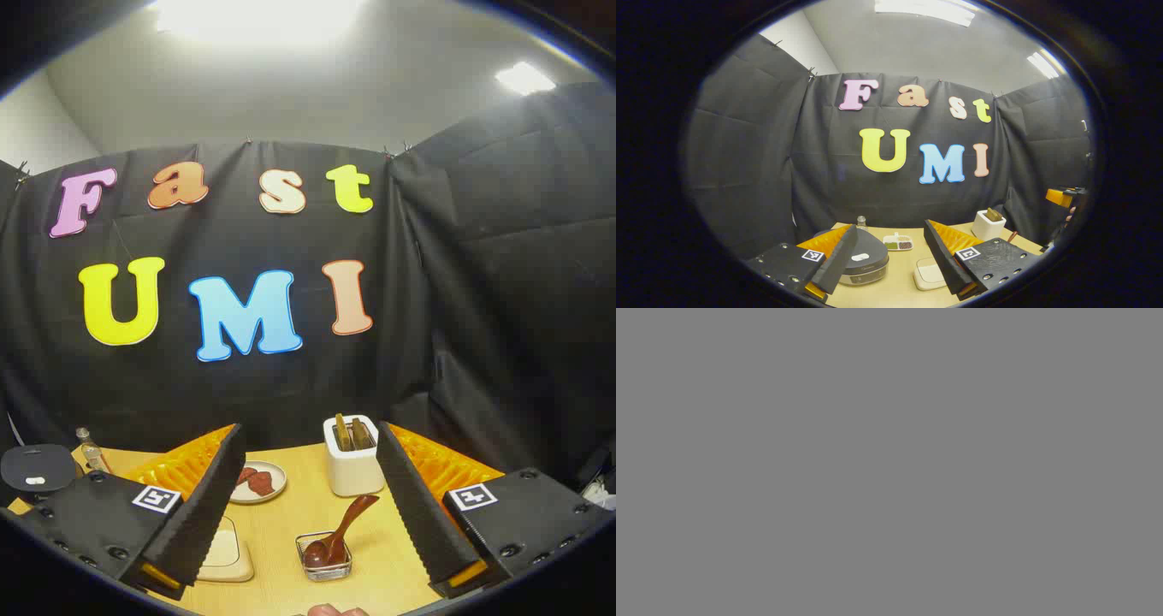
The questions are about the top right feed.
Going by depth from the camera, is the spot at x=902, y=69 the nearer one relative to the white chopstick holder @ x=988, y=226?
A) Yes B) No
B)
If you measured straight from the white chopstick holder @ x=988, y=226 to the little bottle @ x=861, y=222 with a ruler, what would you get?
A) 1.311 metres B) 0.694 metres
B)
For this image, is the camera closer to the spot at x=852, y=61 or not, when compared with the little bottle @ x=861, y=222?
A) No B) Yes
A)
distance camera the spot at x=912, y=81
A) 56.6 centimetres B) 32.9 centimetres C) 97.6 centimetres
C)
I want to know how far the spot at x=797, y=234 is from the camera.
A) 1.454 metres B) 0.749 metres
B)
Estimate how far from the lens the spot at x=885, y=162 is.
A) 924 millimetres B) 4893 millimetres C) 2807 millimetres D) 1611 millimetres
A)
